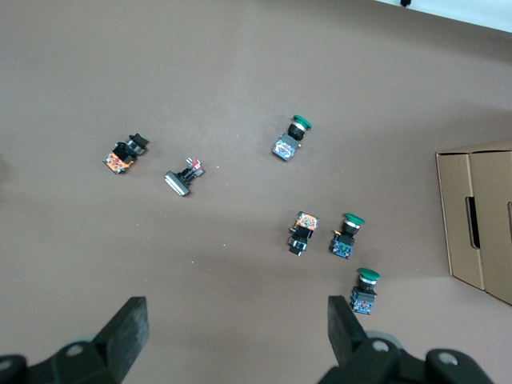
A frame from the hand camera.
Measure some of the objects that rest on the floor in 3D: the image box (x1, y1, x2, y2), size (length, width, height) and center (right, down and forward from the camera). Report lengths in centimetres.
small toy robot: [103, 134, 149, 174], [7.7, 3.9, 3.0], [-22.6, -6.9, 54.9] cm
small toy robot: [164, 158, 204, 196], [6.2, 5.2, 2.9], [-12.3, -3.0, 55.5] cm
small toy robot: [273, 115, 312, 161], [7.9, 3.8, 2.6], [6.4, -9.6, 55.9] cm
small toy robot: [288, 211, 318, 256], [7.5, 3.8, 2.5], [8.2, 7.5, 57.1] cm
small toy robot: [330, 214, 365, 259], [7.8, 3.9, 2.5], [16.5, 8.0, 57.4] cm

